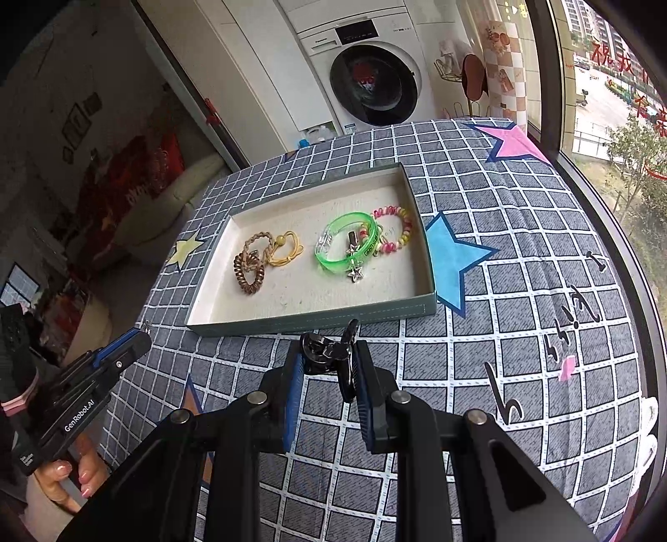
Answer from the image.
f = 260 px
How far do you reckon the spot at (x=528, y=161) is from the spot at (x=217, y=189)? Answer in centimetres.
68.5 centimetres
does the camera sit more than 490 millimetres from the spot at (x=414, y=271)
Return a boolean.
false
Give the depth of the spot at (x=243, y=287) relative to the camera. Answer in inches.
12.4 inches
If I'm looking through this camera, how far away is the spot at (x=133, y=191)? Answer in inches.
65.3 inches
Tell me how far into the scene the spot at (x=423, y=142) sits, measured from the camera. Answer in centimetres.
37.9 centimetres
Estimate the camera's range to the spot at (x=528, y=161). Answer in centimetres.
26.8 centimetres
